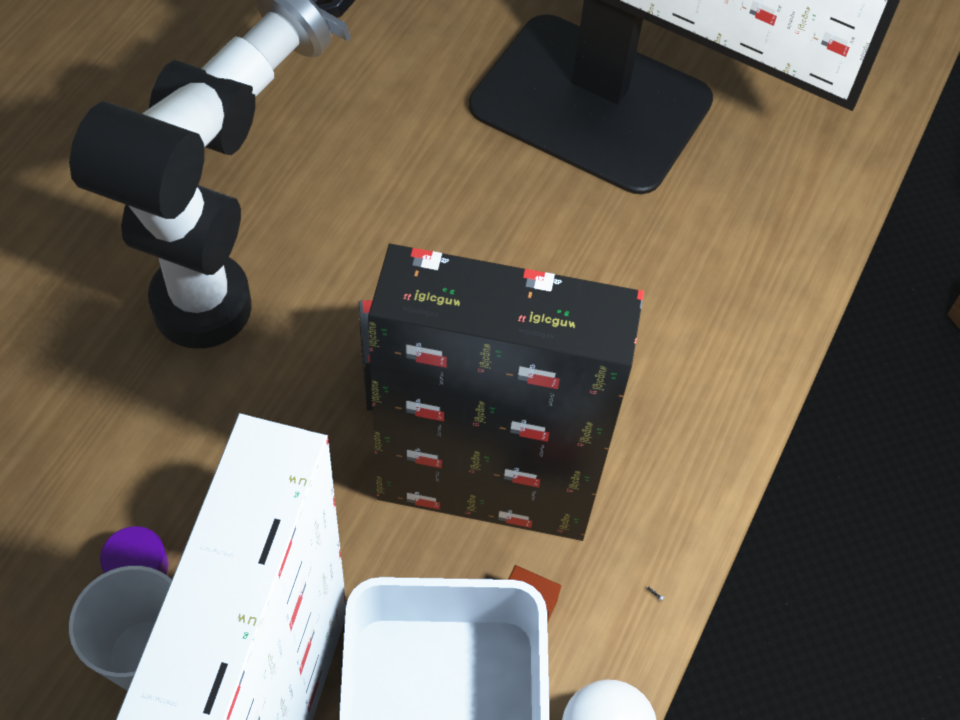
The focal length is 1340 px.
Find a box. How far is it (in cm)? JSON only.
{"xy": [496, 388], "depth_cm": 96.0}
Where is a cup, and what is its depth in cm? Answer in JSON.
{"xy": [117, 620], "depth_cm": 107.5}
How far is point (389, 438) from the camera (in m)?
1.059
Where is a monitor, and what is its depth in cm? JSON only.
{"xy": [655, 100], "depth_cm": 140.2}
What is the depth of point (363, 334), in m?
1.151
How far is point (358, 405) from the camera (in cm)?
121.1
